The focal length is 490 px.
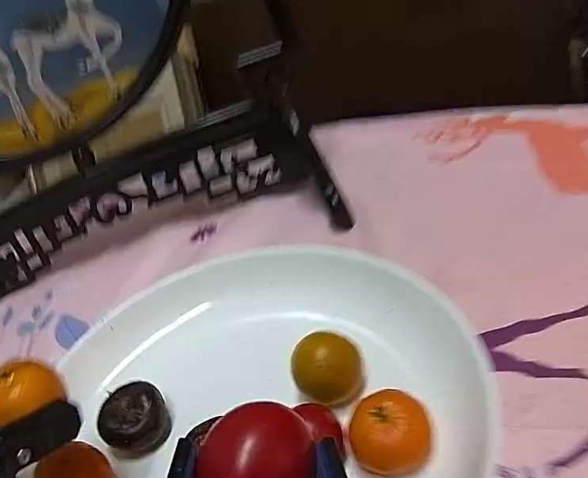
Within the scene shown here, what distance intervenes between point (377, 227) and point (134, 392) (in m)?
0.211

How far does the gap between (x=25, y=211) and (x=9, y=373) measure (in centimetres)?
27.7

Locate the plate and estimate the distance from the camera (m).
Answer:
(426,304), 0.247 m

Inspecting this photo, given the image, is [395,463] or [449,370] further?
[449,370]

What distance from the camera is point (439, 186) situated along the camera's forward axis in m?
0.389

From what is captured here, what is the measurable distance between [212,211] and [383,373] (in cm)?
25.8

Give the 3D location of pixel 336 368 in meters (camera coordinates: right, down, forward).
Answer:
(0.020, 0.060, 0.223)

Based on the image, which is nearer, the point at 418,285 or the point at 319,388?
the point at 319,388

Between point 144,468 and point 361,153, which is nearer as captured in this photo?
point 144,468

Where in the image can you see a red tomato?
(256,464)

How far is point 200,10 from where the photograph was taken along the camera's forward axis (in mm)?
1045

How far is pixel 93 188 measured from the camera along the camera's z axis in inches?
15.92

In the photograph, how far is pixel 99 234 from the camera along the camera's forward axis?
482 millimetres

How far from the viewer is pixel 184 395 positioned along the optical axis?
26.9 centimetres

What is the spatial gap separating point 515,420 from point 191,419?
0.173 m

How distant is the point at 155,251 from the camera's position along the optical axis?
42.4 cm

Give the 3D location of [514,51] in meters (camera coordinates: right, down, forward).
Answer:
(0.452, -0.404, 0.891)

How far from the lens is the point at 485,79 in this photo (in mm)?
945

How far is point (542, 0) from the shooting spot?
2.665 ft
